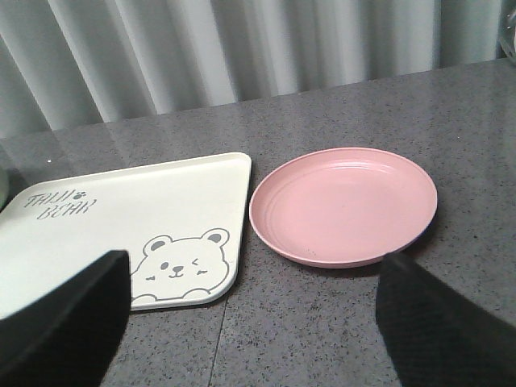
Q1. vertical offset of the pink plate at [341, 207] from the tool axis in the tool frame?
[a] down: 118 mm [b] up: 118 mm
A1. [a] down: 118 mm

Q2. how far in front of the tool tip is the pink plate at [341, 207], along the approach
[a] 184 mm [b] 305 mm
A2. [b] 305 mm

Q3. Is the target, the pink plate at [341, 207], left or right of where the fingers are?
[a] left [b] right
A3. [b] right

